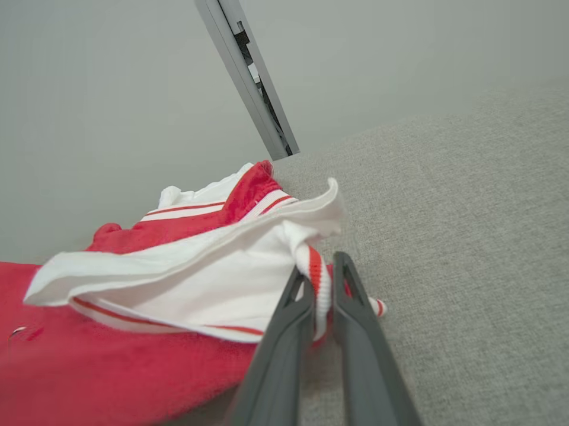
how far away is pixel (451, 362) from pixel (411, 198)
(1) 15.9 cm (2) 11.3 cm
(2) 11.3 cm
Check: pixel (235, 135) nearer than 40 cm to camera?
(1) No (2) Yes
(1) No
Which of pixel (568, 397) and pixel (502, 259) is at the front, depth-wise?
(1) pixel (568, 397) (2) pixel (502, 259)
(1) pixel (568, 397)
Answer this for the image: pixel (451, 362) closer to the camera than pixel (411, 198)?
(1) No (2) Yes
(2) Yes
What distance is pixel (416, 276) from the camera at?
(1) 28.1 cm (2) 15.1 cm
(2) 15.1 cm
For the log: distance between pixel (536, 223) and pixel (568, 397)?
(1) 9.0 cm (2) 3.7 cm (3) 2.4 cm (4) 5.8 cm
(1) 9.0 cm
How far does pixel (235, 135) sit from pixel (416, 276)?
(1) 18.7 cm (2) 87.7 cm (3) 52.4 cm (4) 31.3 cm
(3) 52.4 cm
